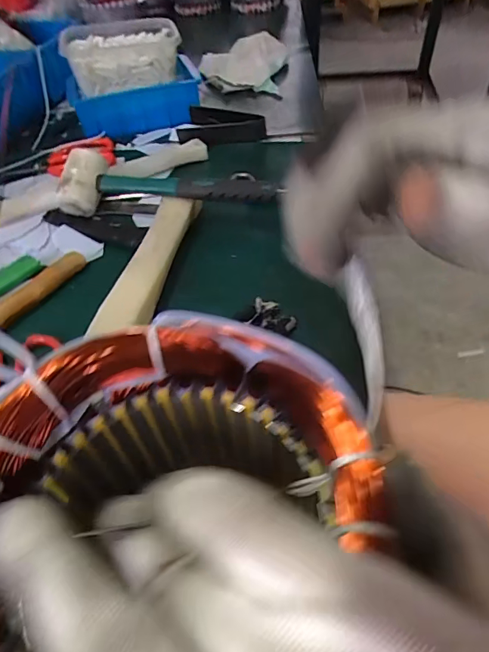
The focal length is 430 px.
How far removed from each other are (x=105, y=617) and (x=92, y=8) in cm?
91.4

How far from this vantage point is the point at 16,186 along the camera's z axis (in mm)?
573

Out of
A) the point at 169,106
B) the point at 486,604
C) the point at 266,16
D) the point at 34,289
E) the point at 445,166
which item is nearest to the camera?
the point at 486,604

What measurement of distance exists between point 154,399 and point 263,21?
1.157 meters

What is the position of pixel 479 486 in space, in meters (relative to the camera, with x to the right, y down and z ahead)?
(0.279, 0.190, 0.505)

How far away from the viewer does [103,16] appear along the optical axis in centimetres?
74.1

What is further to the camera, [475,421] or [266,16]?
[266,16]

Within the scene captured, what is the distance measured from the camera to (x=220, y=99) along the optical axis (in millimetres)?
699

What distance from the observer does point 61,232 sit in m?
0.491

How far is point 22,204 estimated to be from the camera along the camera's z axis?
20.56 inches

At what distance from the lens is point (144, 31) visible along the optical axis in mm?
622

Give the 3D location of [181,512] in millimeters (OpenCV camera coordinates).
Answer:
(-15, 46, 105)

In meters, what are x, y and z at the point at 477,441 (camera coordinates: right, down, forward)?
(0.276, 0.136, 0.503)

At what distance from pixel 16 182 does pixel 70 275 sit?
9.15 inches

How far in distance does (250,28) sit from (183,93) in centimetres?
57.6

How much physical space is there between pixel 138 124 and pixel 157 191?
0.233 meters

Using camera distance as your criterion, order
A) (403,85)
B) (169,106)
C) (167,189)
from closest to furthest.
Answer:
1. (167,189)
2. (169,106)
3. (403,85)

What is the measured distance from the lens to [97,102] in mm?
596

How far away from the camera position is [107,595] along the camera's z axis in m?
0.086

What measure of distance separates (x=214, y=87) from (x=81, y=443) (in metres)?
0.700

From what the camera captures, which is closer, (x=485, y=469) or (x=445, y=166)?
(x=445, y=166)

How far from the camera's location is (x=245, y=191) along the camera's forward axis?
1.491 feet

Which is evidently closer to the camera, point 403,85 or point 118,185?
point 118,185
